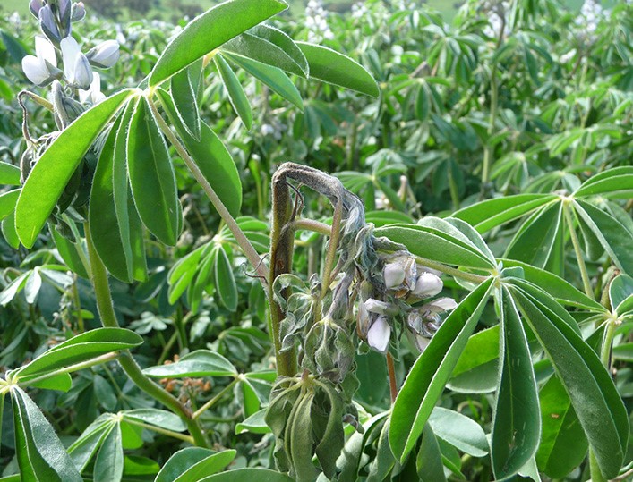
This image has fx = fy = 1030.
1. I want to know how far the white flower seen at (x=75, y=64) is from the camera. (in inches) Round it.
About 12 inches from the camera.
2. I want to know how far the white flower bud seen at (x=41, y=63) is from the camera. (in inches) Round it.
About 12 inches from the camera.
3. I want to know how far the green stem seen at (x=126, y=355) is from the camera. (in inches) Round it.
About 13 inches from the camera.
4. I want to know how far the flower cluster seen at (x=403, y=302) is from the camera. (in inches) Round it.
About 10 inches from the camera.
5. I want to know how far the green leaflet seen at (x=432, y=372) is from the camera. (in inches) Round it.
About 10 inches from the camera.
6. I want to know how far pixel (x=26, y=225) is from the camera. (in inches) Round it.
About 11 inches from the camera.
